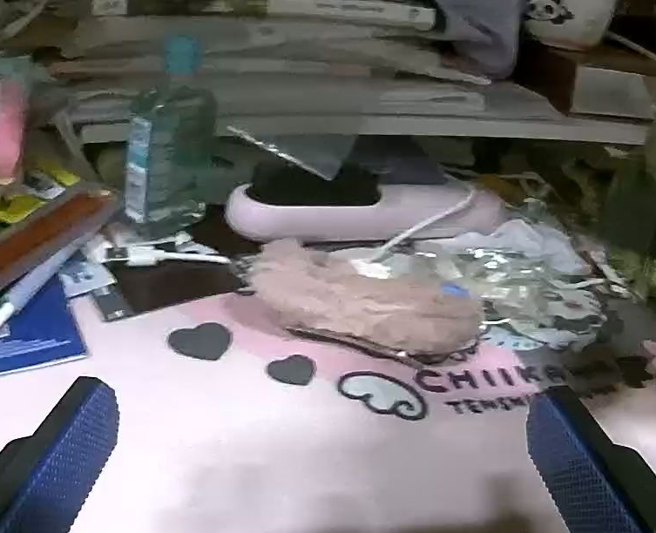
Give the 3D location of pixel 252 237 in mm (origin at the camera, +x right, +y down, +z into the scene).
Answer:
(-43, -17, 304)

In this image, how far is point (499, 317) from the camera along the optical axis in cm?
29.7

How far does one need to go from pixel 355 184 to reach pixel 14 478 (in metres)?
0.279

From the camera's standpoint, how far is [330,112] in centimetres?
33.3

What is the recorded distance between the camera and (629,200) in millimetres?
140

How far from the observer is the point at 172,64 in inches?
10.12

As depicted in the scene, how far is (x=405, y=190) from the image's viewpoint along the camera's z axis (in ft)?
1.143

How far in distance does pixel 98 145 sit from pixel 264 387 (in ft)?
0.700

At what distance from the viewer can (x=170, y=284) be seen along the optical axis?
26.2 cm

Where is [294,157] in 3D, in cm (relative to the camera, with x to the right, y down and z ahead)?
(-2.0, -6.4, 30.9)

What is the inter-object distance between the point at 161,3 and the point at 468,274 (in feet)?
0.949

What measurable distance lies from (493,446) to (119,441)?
0.490 feet

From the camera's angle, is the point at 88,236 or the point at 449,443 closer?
the point at 449,443

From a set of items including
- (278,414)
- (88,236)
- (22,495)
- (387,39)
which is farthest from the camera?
(387,39)

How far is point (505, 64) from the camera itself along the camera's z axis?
0.422m

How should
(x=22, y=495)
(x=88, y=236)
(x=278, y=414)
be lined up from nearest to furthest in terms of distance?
1. (x=22, y=495)
2. (x=278, y=414)
3. (x=88, y=236)

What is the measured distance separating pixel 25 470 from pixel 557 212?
0.438m

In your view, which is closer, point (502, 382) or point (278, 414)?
point (278, 414)

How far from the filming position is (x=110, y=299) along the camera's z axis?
242mm

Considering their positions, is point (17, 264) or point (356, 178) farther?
point (356, 178)

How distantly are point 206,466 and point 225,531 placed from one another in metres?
0.028

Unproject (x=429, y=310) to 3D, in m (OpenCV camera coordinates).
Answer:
(0.044, 0.019, 0.228)

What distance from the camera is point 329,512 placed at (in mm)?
173
